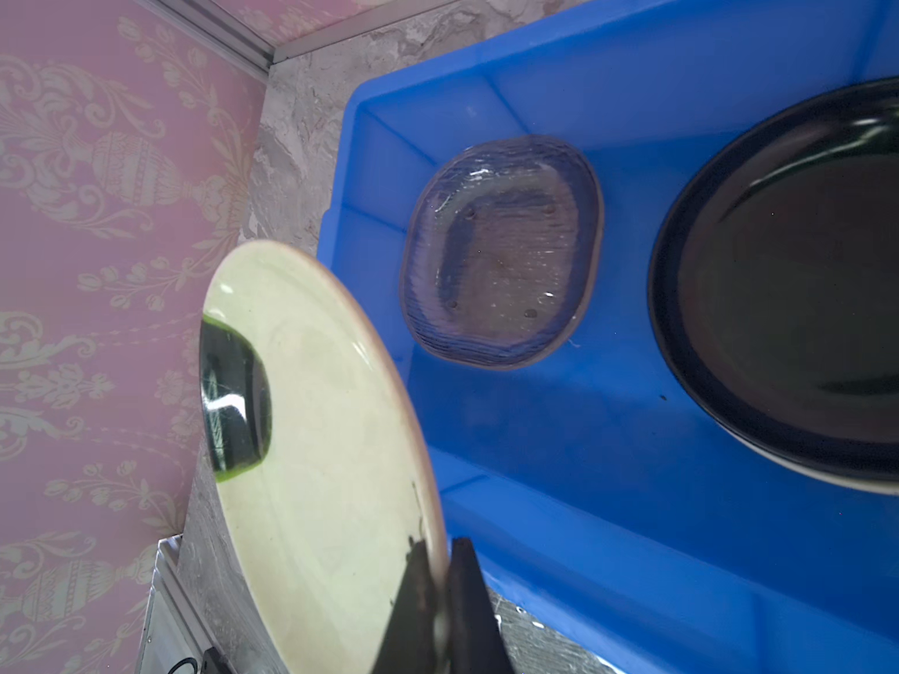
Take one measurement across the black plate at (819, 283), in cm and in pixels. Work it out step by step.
Physical size ≈ 14.8 cm
Edge pixels: (820, 96), (820, 469)
Size in the image = 469 − 96 = 373 px
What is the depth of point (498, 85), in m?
0.21
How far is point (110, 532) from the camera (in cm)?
58.2
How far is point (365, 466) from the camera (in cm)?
12.4
